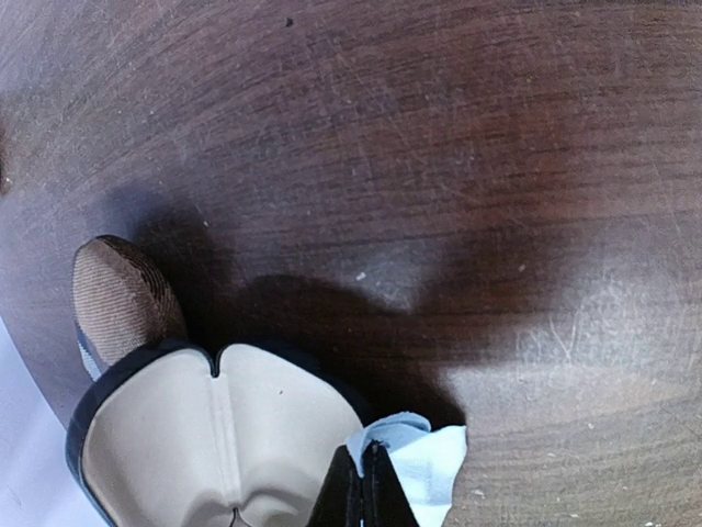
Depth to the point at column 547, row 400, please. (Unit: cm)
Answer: 9.5 cm.
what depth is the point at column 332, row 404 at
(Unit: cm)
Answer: 10.6 cm.
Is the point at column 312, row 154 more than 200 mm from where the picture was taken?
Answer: No.
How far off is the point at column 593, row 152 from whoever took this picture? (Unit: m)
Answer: 0.068 m.
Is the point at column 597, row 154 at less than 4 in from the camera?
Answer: Yes.
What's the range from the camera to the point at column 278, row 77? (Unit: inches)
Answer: 3.5 in.
